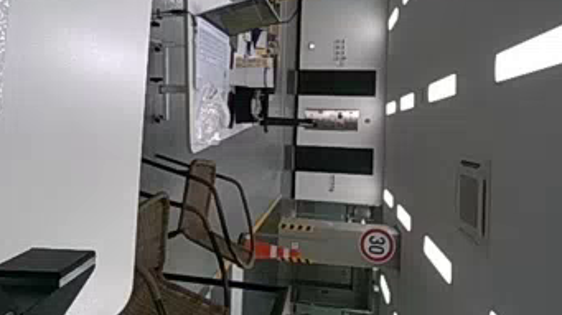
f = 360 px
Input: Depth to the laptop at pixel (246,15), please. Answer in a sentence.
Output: In this image, the depth of the laptop at pixel (246,15) is roughly 126.5 cm.
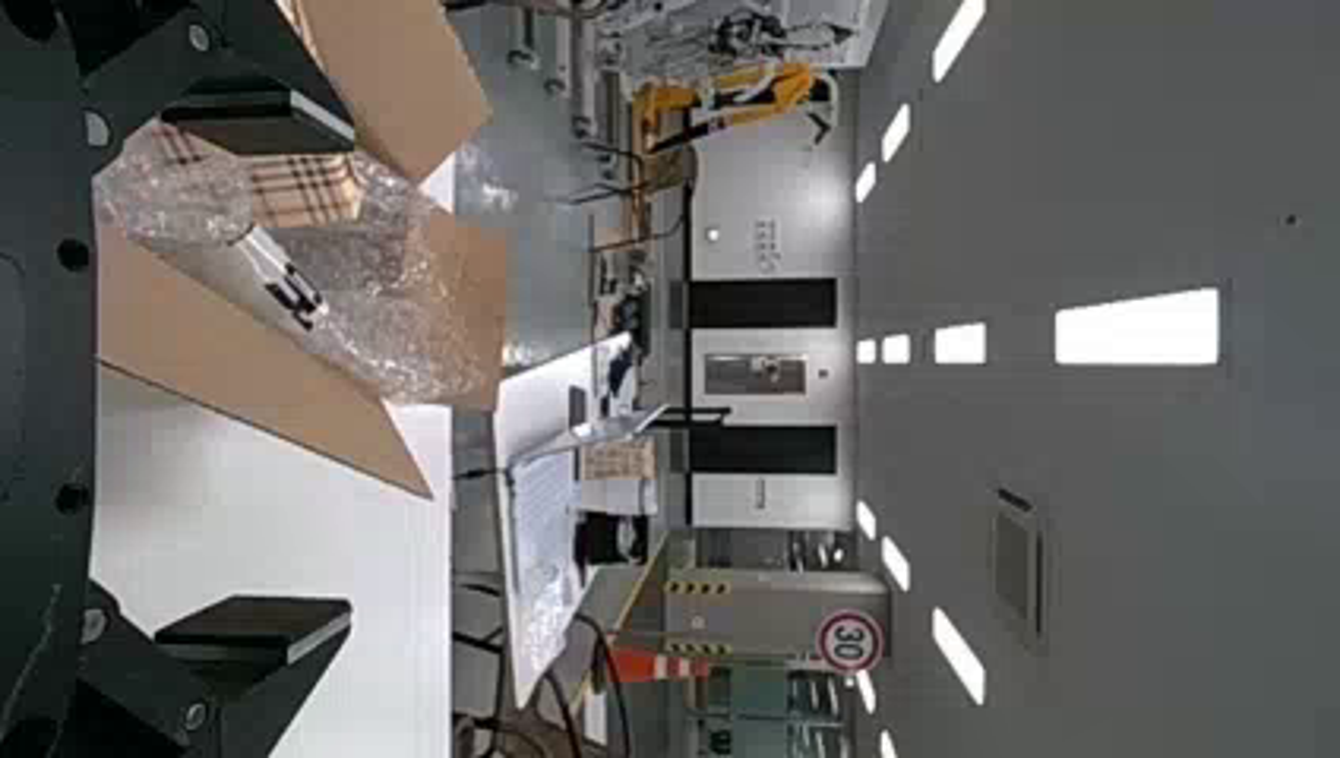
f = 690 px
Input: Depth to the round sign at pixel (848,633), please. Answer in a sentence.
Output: In this image, the depth of the round sign at pixel (848,633) is roughly 478.6 cm.
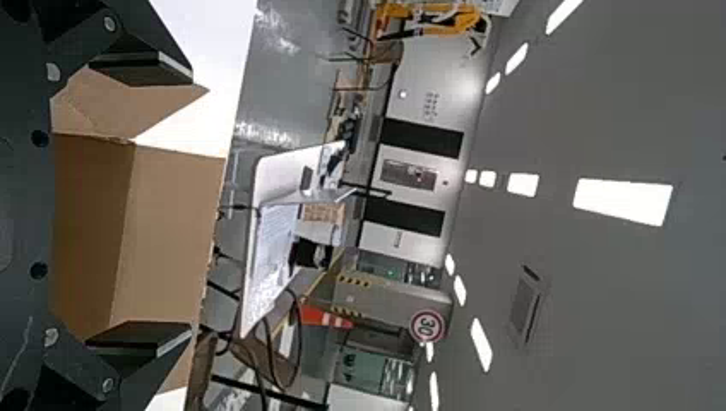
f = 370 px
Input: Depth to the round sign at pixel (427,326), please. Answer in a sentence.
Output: In this image, the depth of the round sign at pixel (427,326) is roughly 489.2 cm.
